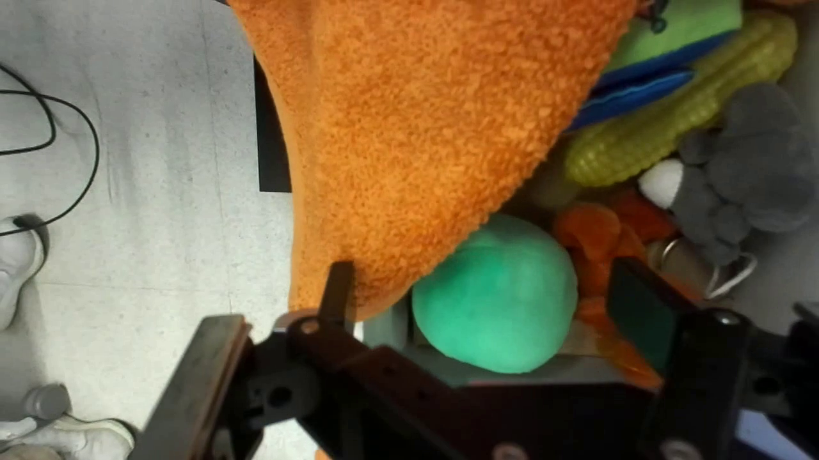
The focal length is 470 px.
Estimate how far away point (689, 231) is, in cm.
19.0
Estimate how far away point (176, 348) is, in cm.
90.3
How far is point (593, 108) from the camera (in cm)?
14.6
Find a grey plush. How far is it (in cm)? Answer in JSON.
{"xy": [762, 160], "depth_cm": 16.1}
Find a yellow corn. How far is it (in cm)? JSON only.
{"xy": [677, 121], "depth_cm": 18.0}
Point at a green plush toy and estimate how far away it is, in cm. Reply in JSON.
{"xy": [496, 293], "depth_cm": 17.4}
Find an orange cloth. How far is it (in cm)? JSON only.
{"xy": [434, 128], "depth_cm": 13.5}
